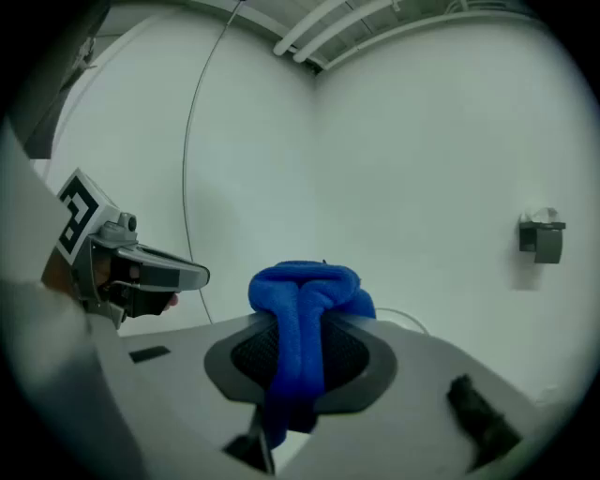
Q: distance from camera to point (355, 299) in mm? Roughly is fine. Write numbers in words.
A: One hundred three millimetres.
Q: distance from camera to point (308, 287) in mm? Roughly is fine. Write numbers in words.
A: Ninety-eight millimetres.
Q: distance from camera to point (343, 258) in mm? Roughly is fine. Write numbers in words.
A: Seven hundred sixty-six millimetres.
